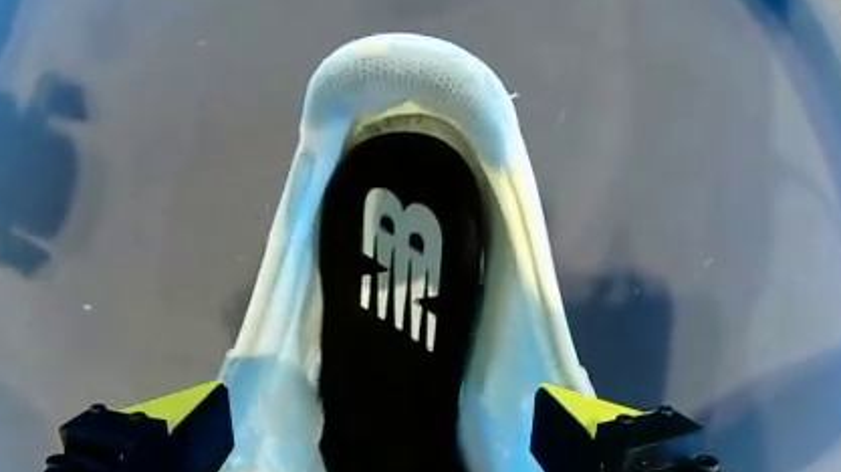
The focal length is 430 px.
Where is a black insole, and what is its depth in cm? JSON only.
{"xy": [402, 220], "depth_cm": 15.1}
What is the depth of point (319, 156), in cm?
11.4
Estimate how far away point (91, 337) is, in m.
0.205
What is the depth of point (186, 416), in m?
0.080
